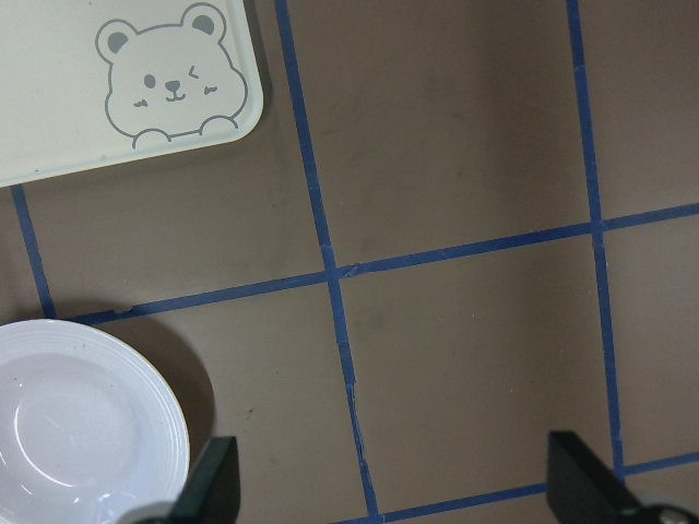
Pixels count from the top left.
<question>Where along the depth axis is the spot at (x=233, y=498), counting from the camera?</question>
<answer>0.140 meters</answer>
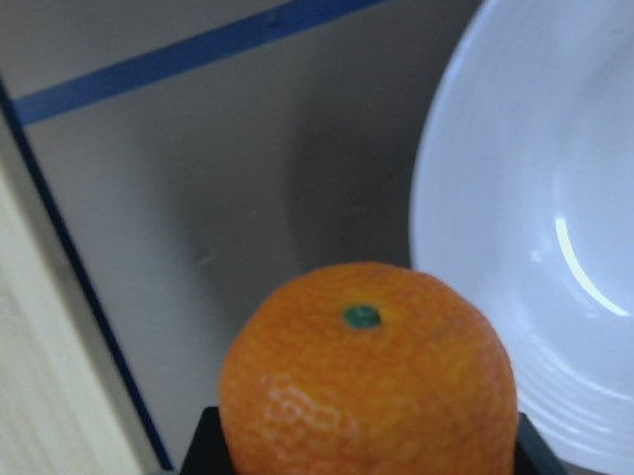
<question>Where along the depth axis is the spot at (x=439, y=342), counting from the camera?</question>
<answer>0.119 meters</answer>
